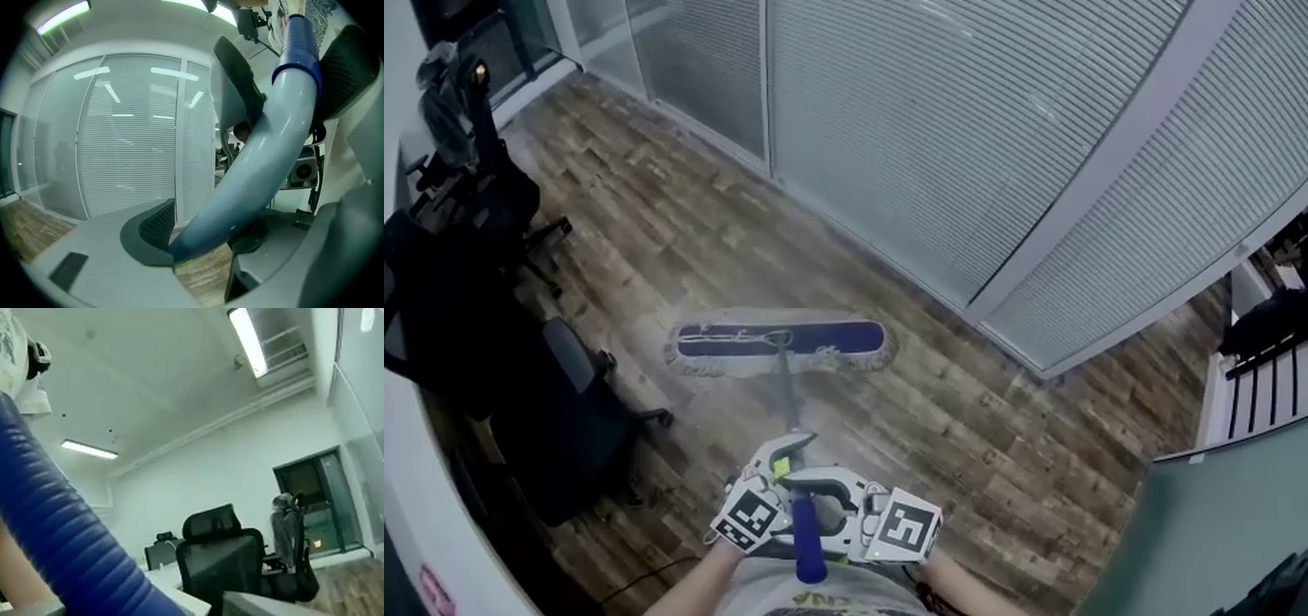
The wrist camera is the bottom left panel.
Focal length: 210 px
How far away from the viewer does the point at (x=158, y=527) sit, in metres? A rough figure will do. 4.34 m.
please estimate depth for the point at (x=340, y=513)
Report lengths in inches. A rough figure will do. 126 in.
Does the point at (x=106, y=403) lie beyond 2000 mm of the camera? Yes.
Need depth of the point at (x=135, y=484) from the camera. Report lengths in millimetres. 4812 mm.
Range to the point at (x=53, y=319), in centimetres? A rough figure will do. 190 cm.
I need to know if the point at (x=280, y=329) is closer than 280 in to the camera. Yes.
